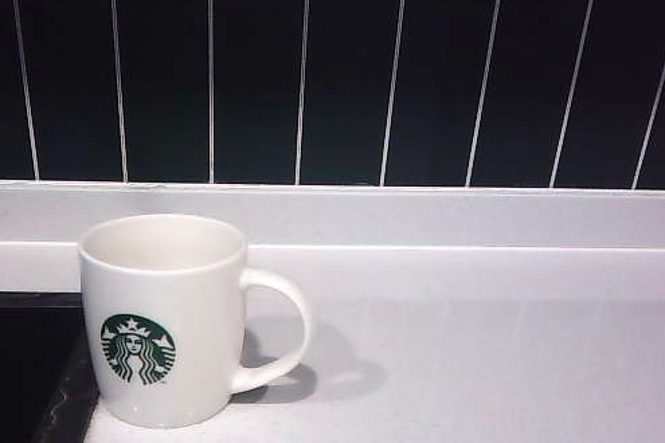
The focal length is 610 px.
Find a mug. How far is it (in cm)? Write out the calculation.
Location: (164, 321)
Endpoints: (88, 333), (304, 297)
Apparent size = sqrt((304 - 88)^2 + (333 - 297)^2) = 219 px
Actual size: about 11.0 cm
Distance from the camera = focal length * actual size / apparent size = 610 * 11.0 / 219 = 30.6 cm
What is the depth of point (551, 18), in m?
0.495
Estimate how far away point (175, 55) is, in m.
0.503
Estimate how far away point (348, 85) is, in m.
0.515
